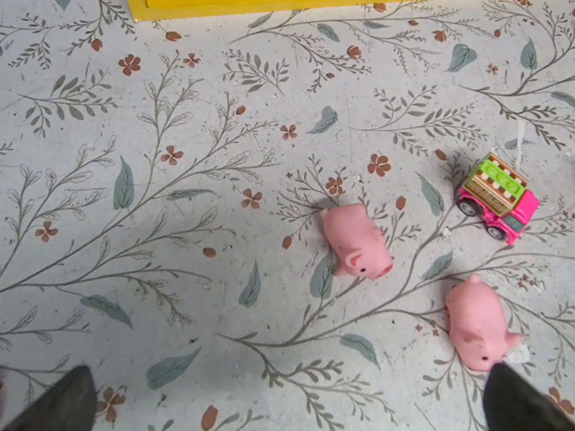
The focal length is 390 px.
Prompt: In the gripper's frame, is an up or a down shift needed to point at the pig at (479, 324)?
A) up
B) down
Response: B)

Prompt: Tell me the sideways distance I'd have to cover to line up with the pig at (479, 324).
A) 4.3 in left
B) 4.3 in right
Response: B)

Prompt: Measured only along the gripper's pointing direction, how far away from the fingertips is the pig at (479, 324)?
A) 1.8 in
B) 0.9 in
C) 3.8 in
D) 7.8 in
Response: C)

